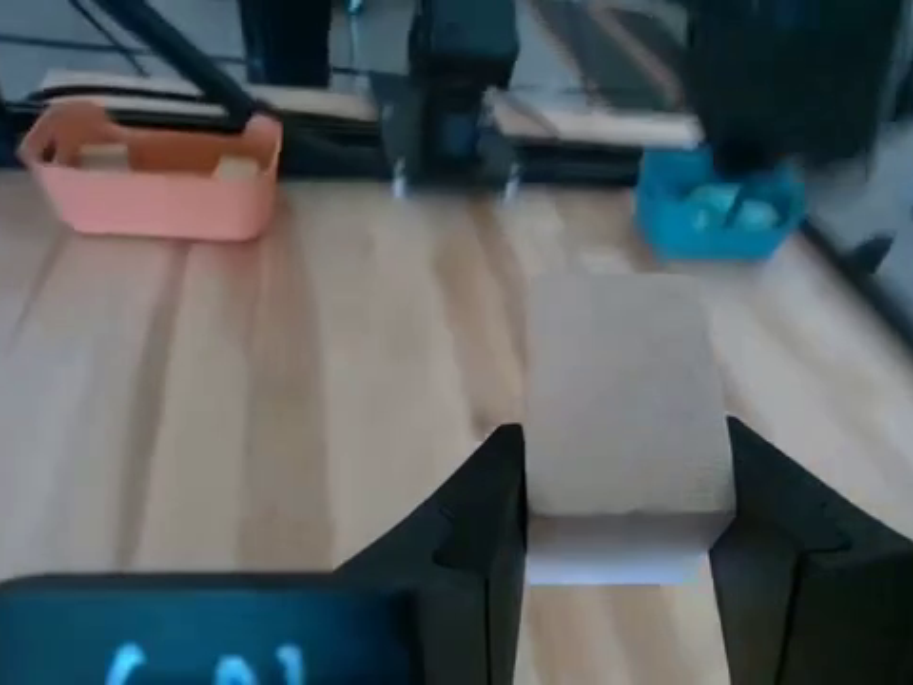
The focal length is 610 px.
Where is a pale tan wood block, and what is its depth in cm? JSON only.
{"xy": [621, 453], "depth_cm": 8.7}
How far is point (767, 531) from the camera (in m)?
0.069
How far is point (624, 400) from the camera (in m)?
0.092
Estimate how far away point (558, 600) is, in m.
0.323
